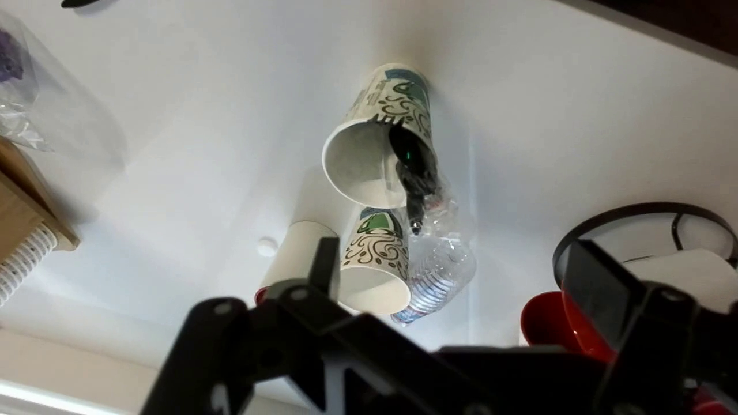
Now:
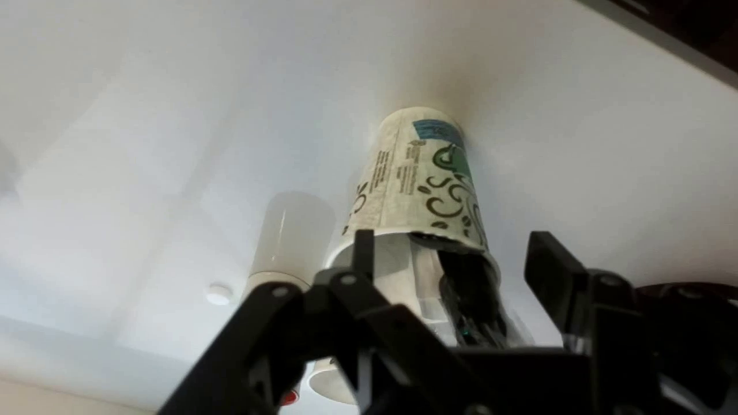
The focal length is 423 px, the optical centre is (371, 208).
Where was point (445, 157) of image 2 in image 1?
[403, 87]
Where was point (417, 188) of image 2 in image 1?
[378, 101]
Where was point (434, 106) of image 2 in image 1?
[403, 62]
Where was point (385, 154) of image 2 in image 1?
[364, 91]
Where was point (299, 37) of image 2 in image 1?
[306, 21]
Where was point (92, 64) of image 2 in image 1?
[177, 55]
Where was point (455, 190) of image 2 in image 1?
[405, 103]
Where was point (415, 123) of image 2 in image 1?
[386, 71]
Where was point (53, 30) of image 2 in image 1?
[155, 34]
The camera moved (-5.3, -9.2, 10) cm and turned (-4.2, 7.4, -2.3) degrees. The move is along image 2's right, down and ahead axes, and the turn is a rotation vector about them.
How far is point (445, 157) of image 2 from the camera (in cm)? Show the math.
In image 1: (403, 87)
Lens distortion: small
With the camera's turn undone = (403, 87) rotated by (4.2, -7.4, 2.3) degrees = (354, 53)
Shift in y = 53 − 157 = -104 px
Pixels from centre = 53 − 208 = -155 px
Depth = (focal length × move down − pixels from centre × move ahead) / shift = (423 × (-9.2) − (-155) × 10) / (-104) = (-3891.6 − (-1550)) / (-104) = -2341.6 / (-104) = 22.5 cm
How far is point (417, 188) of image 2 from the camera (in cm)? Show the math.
In image 1: (378, 101)
Lens distortion: small
With the camera's turn undone = (378, 101) rotated by (4.2, -7.4, 2.3) degrees = (328, 66)
Shift in y = 66 − 188 = -122 px
Pixels from centre = 66 − 208 = -142 px
Depth = (focal length × move down − pixels from centre × move ahead) / shift = (423 × (-9.2) − (-142) × 10) / (-122) = (-3891.6 − (-1420)) / (-122) = -2471.6 / (-122) = 20.3 cm
